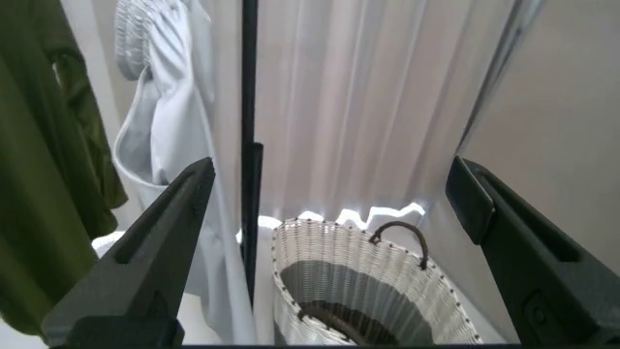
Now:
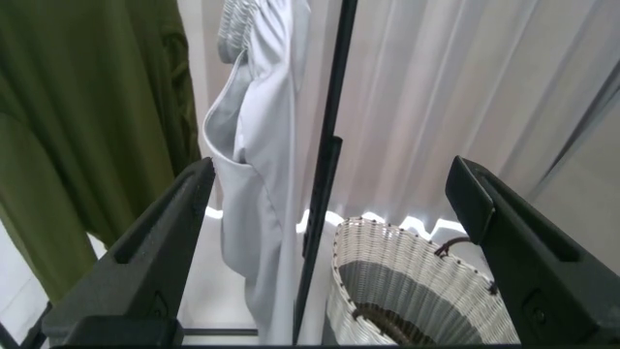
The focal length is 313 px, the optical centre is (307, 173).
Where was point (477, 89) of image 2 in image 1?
[387, 83]
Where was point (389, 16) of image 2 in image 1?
[299, 20]
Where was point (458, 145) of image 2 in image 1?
[380, 137]
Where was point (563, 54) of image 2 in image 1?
[454, 47]
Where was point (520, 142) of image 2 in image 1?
[431, 128]
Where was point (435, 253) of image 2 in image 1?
[369, 241]
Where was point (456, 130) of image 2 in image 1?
[375, 122]
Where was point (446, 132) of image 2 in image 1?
[366, 125]
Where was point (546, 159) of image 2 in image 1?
[454, 140]
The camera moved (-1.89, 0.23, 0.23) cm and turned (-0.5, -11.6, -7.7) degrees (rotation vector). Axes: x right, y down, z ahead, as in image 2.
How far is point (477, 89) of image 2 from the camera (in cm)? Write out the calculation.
In image 1: (387, 83)
Lens distortion: small
With the camera's turn undone = (387, 83) rotated by (0.5, 11.6, 7.7) degrees = (472, 90)
Parallax in x = 472 - 477 = -5 px, too small to triangulate
Depth ~ 117.9 cm
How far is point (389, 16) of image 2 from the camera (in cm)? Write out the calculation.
In image 1: (299, 20)
Lens distortion: small
With the camera's turn undone = (299, 20) rotated by (0.5, 11.6, 7.7) degrees = (384, 18)
Parallax in x = 384 - 389 = -5 px, too small to triangulate
Depth ~ 100.6 cm
